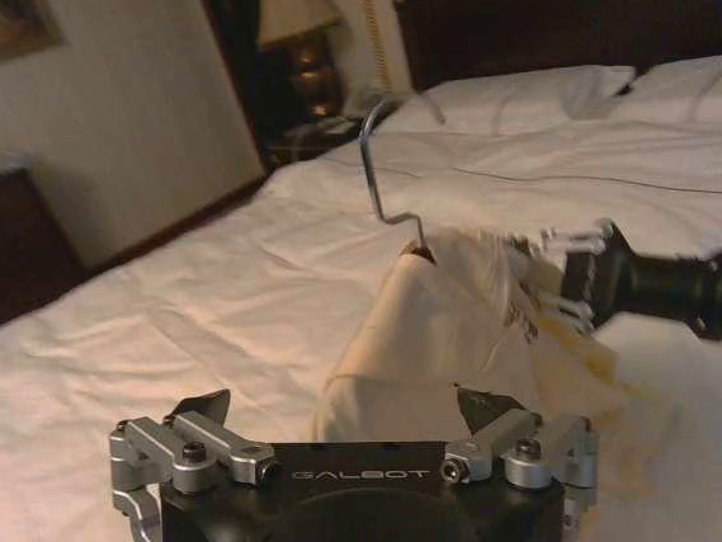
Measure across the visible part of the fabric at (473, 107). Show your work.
Physical size: about 80.3 cm
Endpoints: (388, 118), (616, 91)
Size in pixels = sqrt((616 - 388)^2 + (118 - 91)^2) = 230 px
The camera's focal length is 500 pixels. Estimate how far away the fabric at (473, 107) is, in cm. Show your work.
Depth = focal length * physical size / size in pixels = 500 * 80.3 / 230 = 174.6 cm
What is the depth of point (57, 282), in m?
2.811
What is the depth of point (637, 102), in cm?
137.8
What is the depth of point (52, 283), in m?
2.793
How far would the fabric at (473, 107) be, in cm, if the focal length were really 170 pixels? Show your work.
Depth = focal length * physical size / size in pixels = 170 * 80.3 / 230 = 59.4 cm
